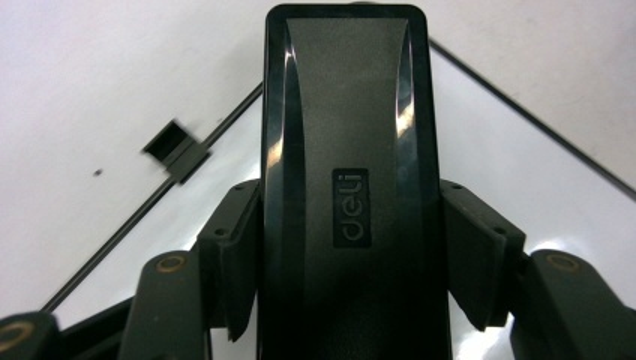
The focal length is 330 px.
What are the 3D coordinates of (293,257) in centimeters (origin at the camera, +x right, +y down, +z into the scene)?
(-0.6, 1.8, 7.8)

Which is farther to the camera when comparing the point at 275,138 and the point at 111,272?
the point at 111,272

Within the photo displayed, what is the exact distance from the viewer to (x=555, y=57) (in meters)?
0.14

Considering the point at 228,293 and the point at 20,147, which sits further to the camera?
the point at 20,147

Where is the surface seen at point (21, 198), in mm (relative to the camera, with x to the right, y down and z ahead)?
(-113, 7, 123)

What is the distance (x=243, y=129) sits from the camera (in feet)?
0.41

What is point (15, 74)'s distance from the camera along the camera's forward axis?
0.13 meters

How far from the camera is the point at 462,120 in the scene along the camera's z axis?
124 mm

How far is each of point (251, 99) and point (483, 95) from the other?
90 millimetres

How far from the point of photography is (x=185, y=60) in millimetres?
134

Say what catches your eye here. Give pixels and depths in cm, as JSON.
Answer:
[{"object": "black block-shaped eraser", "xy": [345, 186], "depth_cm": 8.1}]

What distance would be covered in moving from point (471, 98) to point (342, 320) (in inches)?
3.86

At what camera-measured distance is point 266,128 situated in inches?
3.29

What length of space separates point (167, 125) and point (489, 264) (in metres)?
0.11

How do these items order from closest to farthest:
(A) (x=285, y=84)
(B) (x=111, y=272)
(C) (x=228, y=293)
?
(C) (x=228, y=293) → (A) (x=285, y=84) → (B) (x=111, y=272)

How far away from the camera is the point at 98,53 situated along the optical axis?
13.5 cm

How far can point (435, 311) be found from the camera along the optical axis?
0.08 metres
